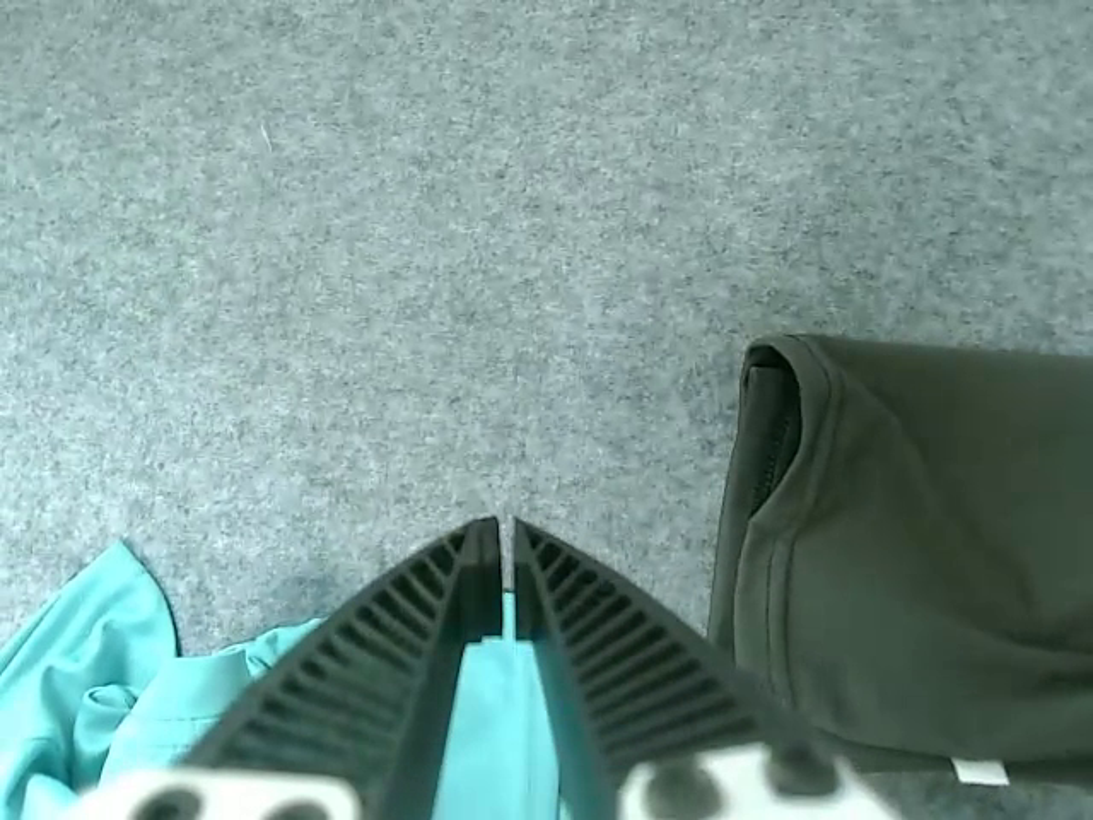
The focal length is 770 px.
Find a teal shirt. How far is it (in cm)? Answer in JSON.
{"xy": [99, 696], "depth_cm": 29.7}
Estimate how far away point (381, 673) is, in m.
0.094
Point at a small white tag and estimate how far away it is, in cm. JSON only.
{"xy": [984, 773], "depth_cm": 26.8}
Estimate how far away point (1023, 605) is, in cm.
27.6
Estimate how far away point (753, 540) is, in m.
0.293
